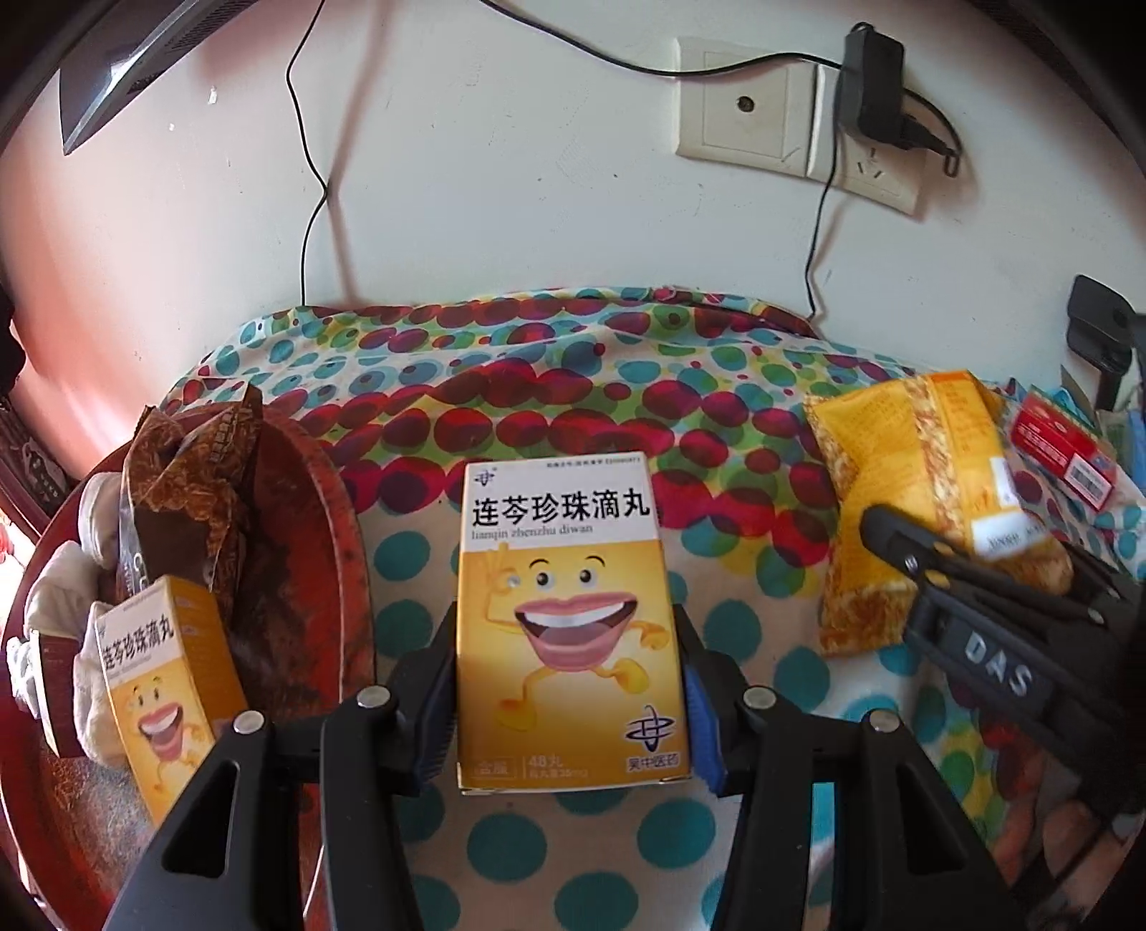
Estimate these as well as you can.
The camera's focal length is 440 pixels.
**Question:** Where should a robot be, right or left of the red bowl at (300,634), to pull it away from the side edge of the picture it's nearest?
(A) right
(B) left
**Answer:** (A) right

**Question:** In a list sorted by decreasing x-coordinate, would an object exactly at the image centre come before or after the red bowl at (300,634)?
(A) after
(B) before
**Answer:** (B) before

